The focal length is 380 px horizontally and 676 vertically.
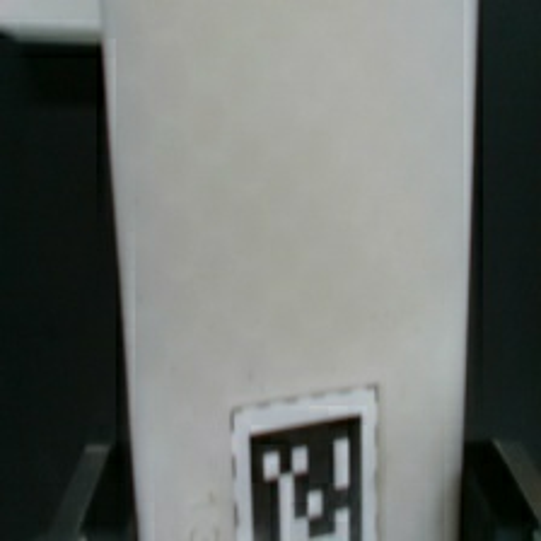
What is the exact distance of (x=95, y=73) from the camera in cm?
20.6

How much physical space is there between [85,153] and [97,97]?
0.018m

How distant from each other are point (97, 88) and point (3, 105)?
0.047 meters

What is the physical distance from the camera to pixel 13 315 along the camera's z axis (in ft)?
0.694

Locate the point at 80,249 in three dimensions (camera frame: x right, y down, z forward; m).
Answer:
(-0.108, -0.005, 0.213)

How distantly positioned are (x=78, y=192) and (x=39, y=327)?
49 mm

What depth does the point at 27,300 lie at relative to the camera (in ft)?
0.694

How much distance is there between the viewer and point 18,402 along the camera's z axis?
21.7 centimetres

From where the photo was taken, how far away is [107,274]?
21.7 centimetres

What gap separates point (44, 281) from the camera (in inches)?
8.35

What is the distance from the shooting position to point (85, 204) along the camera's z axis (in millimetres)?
211

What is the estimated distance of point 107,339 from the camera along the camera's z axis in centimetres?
22.1

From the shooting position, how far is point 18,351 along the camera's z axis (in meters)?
0.214

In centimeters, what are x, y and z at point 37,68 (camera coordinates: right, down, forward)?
(-12.3, -5.8, 19.9)

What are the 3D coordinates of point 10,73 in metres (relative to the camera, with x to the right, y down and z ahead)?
(-0.136, -0.056, 0.197)
